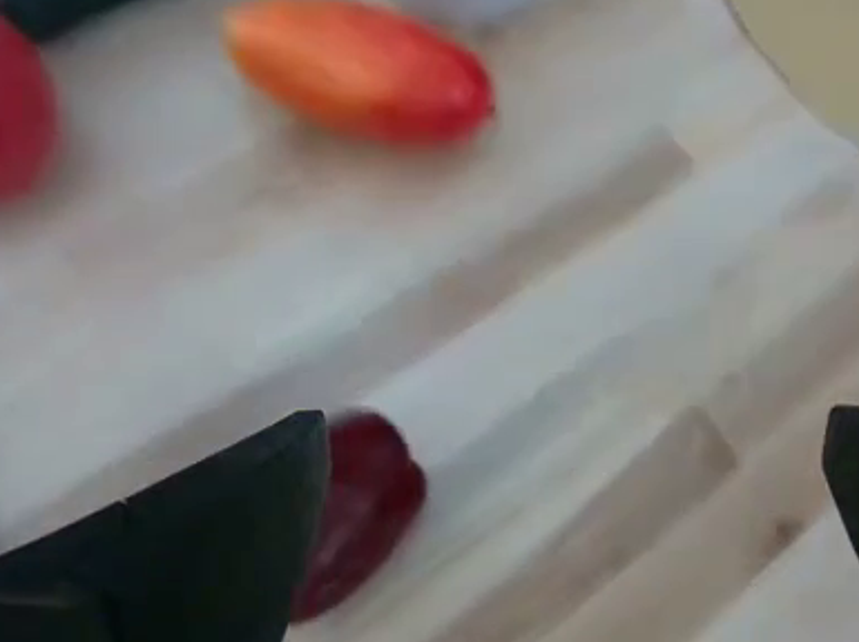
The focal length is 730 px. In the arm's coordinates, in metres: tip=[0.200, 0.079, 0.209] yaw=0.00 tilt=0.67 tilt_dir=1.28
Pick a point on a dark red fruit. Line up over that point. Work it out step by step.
Dark red fruit: at (360, 498)
Where the gripper would land: (430, 499)
Error right in the image ≈ -0.029 m
Error up in the image ≈ -0.001 m
Image right, in the arm's axes = (cos(yaw), sin(yaw)) = (cos(0.00), sin(0.00)) = (1.000, 0.000)
Image up, in the arm's axes = (-sin(yaw), cos(yaw)) = (0.000, 1.000)
Move = error right × image right + error up × image up = -0.029 × (1.000, 0.000) + (-0.001) × (0.000, 1.000) = (-0.029, -0.001) m
New position = tip + move = (0.200, 0.079) + (-0.029, -0.001) = (0.171, 0.078) m
Distance to move = √((-0.029)² + (-0.001)²) = 0.029 m
Lined up already (within 0.02 m)? 0.029 ≥ 0.02, so no
